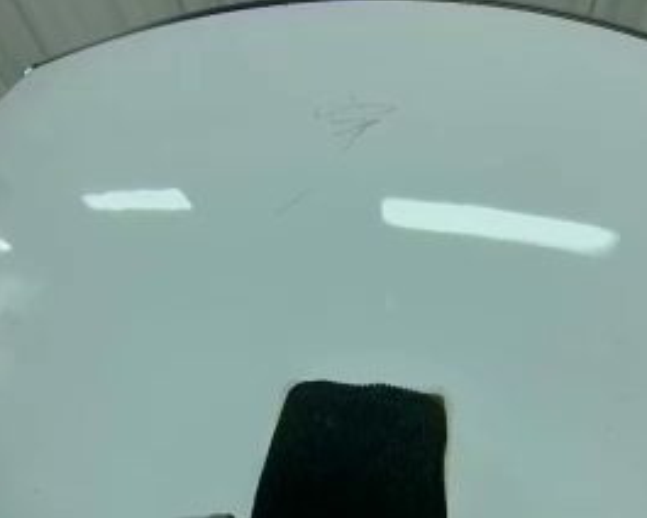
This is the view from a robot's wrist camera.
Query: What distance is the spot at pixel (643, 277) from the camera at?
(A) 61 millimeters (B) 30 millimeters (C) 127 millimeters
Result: C
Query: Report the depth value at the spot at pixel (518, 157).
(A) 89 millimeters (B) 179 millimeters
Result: B
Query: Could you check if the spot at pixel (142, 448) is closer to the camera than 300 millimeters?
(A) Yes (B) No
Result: A
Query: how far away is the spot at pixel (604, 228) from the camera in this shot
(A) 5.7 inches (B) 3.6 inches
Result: A
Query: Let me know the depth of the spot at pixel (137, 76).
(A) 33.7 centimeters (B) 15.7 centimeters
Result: A
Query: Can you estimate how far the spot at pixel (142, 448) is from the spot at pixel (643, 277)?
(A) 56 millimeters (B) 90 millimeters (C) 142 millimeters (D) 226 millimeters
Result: D
